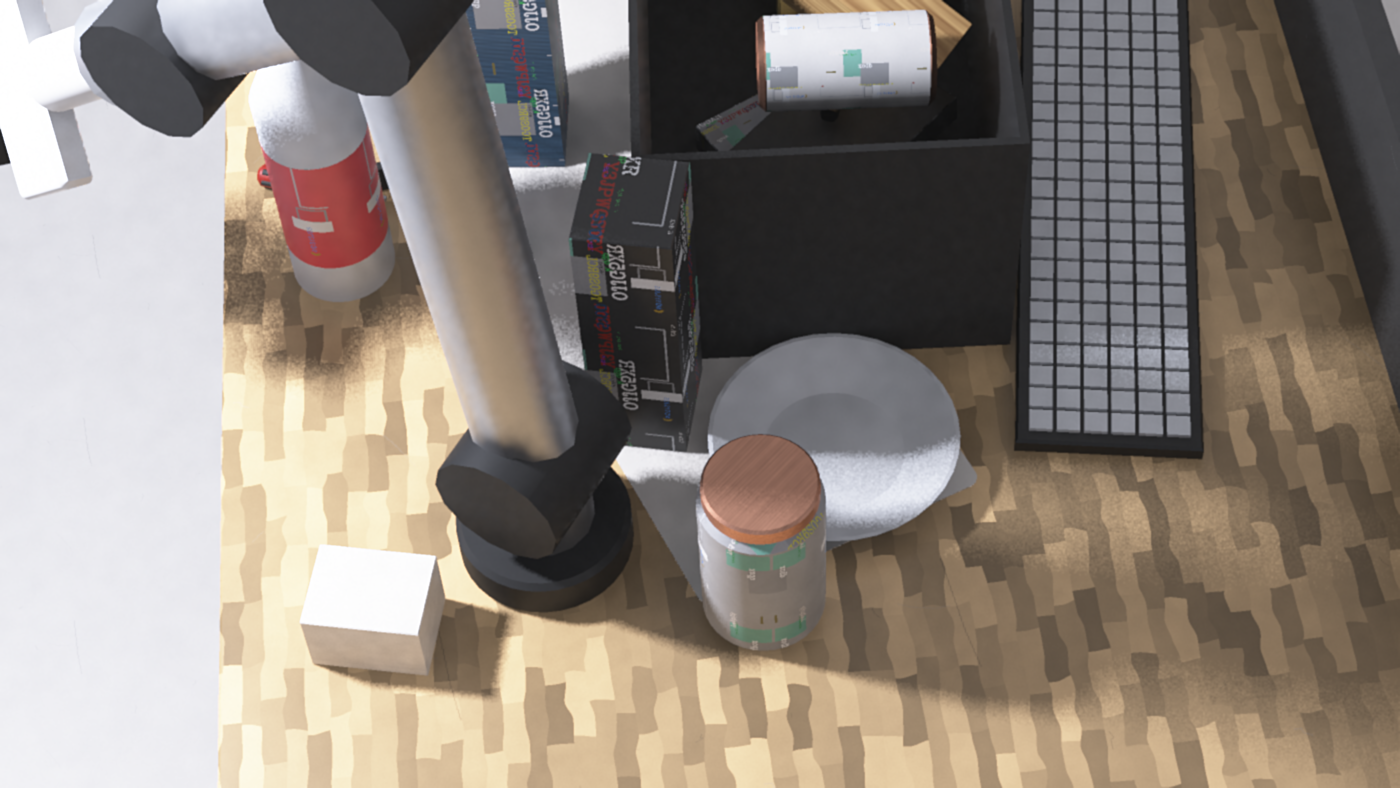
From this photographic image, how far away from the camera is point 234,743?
173.5cm

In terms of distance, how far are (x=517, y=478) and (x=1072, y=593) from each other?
389mm

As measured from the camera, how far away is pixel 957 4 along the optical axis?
6.857ft

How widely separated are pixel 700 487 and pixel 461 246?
246 millimetres

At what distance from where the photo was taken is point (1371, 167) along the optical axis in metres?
1.862

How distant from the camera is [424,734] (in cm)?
173.4

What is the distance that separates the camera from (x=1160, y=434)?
6.005 ft

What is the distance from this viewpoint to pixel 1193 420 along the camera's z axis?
6.033 ft

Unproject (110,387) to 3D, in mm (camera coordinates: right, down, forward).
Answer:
(-641, -7, 2874)

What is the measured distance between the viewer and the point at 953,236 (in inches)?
70.70

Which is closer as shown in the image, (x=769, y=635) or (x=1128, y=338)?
(x=769, y=635)

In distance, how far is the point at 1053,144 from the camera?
198.5 cm

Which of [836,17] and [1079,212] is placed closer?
[836,17]

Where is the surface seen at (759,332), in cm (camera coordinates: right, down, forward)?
(4.2, -4.4, 187.8)

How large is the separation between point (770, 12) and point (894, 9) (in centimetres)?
23.7

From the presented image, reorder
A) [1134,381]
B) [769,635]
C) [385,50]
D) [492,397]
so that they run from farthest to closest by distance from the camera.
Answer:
[1134,381] > [769,635] > [492,397] > [385,50]

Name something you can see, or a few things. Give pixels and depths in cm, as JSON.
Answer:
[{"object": "box", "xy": [639, 292], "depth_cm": 171.0}]

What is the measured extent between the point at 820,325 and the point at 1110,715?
0.350 m
